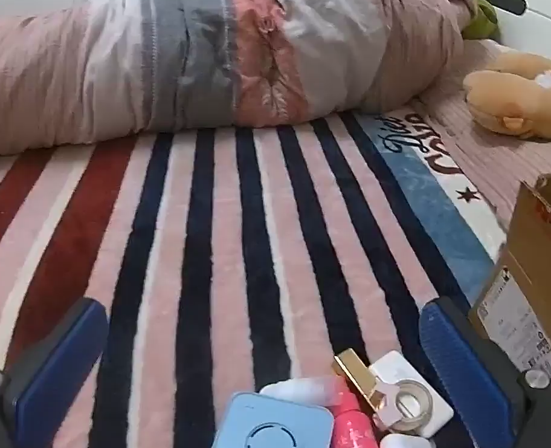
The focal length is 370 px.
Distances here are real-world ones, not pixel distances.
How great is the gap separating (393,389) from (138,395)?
8.18 inches

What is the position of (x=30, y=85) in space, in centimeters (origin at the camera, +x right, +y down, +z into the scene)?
(-37.3, -20.3, 44.4)

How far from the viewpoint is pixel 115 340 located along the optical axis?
30.8 centimetres

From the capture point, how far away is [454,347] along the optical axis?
0.292ft

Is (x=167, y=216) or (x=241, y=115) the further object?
(x=241, y=115)

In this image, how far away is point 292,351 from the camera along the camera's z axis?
317mm

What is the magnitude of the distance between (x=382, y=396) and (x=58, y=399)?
255mm

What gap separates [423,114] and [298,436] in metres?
0.648

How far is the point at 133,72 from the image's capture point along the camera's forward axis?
1.614ft

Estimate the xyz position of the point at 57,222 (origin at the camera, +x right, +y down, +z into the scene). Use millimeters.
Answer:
(-283, 3, 424)

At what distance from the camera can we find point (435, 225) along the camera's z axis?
0.448 metres

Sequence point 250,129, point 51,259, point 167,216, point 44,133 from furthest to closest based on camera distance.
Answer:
point 250,129, point 44,133, point 167,216, point 51,259

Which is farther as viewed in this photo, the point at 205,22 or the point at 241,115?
the point at 241,115

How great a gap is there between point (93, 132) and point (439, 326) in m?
0.584

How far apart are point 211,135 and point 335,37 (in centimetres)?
26.5

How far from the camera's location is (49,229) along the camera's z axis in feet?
1.355

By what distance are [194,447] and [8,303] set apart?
0.251 meters

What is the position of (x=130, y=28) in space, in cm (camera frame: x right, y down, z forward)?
(-22.2, -29.6, 47.9)

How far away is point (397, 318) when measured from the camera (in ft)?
1.129

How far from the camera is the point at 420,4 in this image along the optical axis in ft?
1.702

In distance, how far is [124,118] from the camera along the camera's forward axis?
0.539 meters

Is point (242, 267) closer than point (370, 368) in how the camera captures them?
No

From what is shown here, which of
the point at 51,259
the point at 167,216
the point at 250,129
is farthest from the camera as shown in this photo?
the point at 250,129
